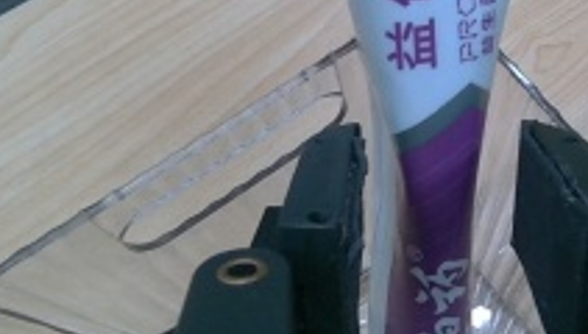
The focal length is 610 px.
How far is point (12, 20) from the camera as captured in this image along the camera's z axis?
0.302 meters

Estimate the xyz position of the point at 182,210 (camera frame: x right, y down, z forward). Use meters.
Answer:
(-0.022, 0.009, 0.128)

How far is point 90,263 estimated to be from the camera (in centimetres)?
12.4

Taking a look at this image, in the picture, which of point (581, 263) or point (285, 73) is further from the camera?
point (285, 73)

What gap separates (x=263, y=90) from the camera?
259 mm

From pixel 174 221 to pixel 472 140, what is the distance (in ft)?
0.226

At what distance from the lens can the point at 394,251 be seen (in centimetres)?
9.3

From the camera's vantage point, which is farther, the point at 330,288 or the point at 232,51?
the point at 232,51

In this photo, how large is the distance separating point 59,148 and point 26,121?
23mm

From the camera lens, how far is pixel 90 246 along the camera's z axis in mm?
120

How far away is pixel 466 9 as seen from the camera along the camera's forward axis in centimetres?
7.6

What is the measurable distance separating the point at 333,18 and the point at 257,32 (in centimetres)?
3.4

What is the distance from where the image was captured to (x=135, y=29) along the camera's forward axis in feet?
0.942

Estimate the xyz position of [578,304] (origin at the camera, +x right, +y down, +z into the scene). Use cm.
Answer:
(3.6, 1.8, 7.4)

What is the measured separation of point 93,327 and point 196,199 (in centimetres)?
3.8

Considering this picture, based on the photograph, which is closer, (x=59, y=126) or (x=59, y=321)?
(x=59, y=321)

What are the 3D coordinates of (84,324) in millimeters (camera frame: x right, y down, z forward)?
(-43, 33, 137)

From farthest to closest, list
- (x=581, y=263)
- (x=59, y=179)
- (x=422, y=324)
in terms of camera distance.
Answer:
(x=59, y=179) → (x=422, y=324) → (x=581, y=263)

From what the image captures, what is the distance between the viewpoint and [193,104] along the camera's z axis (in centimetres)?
26.2

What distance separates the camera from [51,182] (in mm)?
259

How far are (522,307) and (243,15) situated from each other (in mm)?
174

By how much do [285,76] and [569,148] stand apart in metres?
0.182

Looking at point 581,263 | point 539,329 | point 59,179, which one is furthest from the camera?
point 59,179
